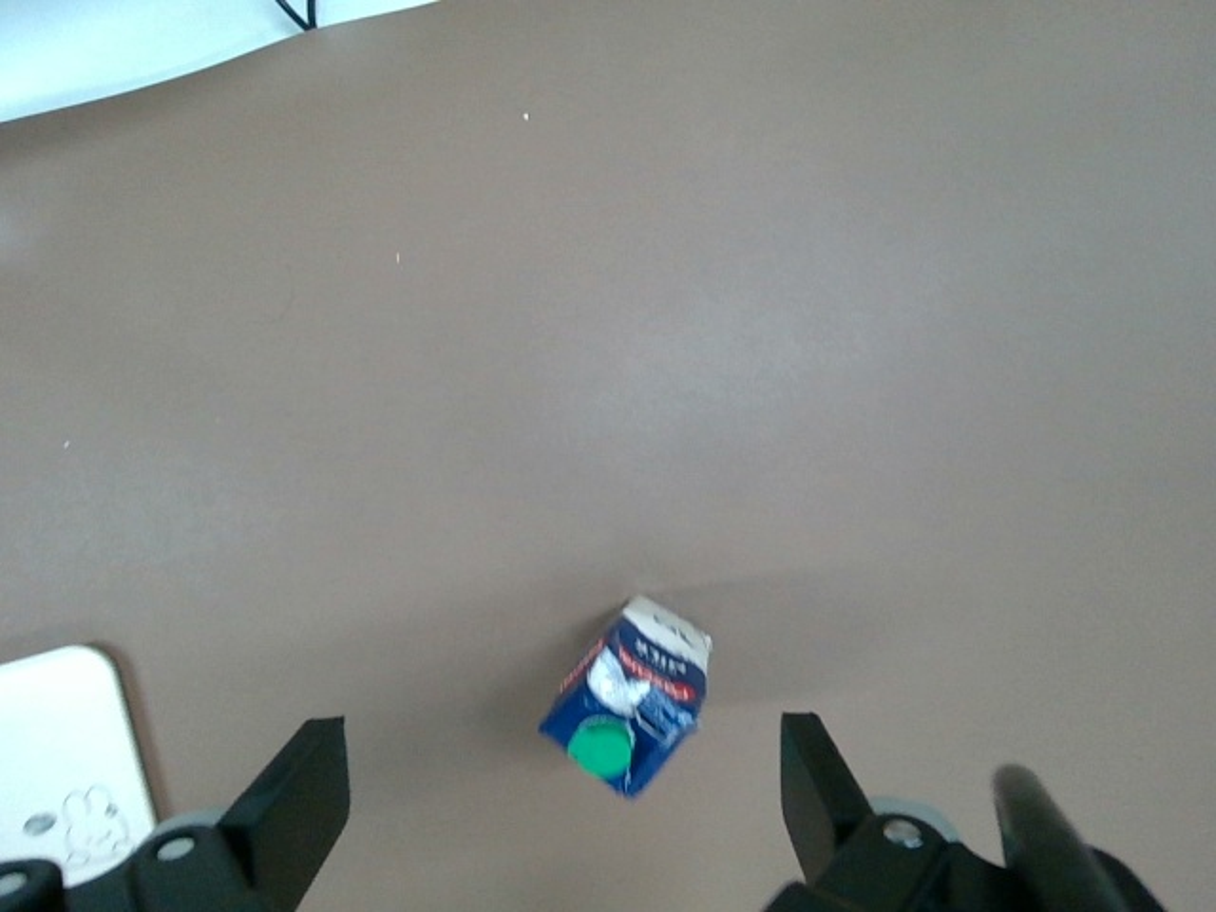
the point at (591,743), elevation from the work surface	19 centimetres.
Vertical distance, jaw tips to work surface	44 centimetres.
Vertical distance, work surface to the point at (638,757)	19 centimetres.
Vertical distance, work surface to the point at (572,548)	0 centimetres.
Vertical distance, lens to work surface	60 centimetres.
